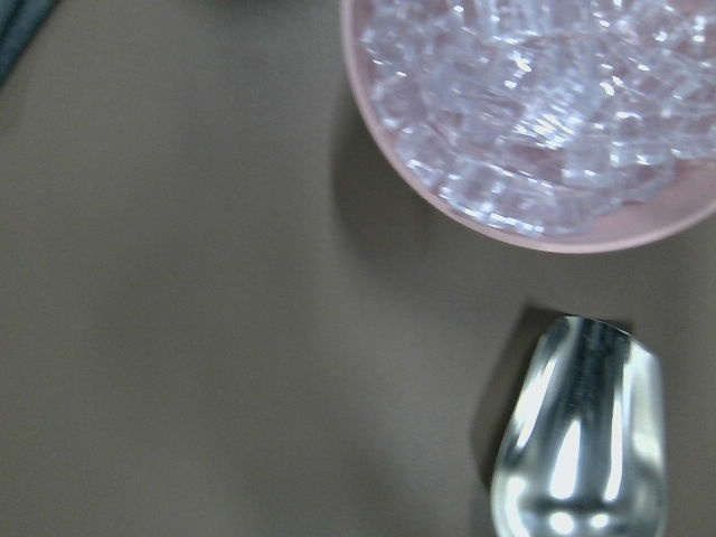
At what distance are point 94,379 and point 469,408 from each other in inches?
9.25

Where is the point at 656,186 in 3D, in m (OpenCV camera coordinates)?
(0.144, -0.039, 0.251)

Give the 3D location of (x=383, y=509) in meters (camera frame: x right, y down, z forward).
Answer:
(0.015, 0.155, 0.329)

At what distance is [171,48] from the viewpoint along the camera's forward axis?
0.309 m

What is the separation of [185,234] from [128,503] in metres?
0.175

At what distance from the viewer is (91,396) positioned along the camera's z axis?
323mm

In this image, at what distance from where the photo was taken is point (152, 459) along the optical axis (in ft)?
1.068

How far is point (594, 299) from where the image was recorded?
0.321 metres

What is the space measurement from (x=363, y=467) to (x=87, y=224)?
227 mm

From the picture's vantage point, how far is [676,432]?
327mm

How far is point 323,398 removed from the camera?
1.064 feet

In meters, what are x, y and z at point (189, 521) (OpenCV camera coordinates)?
(-0.108, 0.162, 0.328)

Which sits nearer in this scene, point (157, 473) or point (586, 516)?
point (586, 516)

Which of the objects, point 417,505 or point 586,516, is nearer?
point 586,516

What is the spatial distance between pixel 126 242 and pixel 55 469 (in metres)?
0.151

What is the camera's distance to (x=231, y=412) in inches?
12.78

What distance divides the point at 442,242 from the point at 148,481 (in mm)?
238

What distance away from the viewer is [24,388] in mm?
322

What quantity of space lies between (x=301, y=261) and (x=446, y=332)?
101 millimetres

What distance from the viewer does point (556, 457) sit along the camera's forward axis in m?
0.294

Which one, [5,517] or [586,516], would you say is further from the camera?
[5,517]
